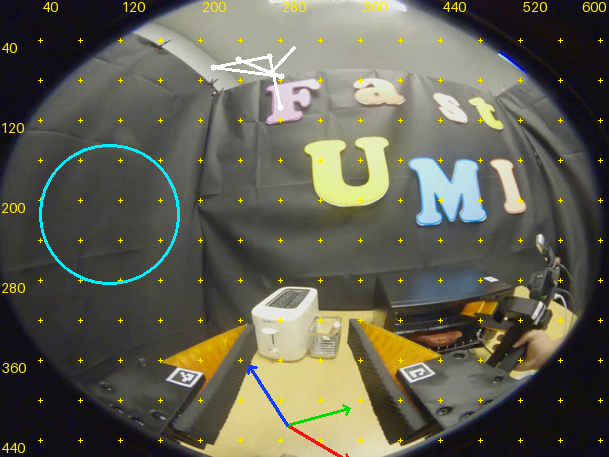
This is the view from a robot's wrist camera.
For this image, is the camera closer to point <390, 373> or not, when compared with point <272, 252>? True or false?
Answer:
True
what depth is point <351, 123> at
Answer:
That's 821 mm.
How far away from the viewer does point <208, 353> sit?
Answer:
89 mm.
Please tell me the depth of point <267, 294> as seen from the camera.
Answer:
Depth: 855 mm.
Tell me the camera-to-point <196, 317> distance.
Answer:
I'd estimate 696 mm.
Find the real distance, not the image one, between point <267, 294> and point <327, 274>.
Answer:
293 mm or so.
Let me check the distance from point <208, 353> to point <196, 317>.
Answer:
My estimate is 805 mm.
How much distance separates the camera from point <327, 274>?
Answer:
791 mm or so.
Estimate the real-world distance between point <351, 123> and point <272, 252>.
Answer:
Approximately 757 mm.
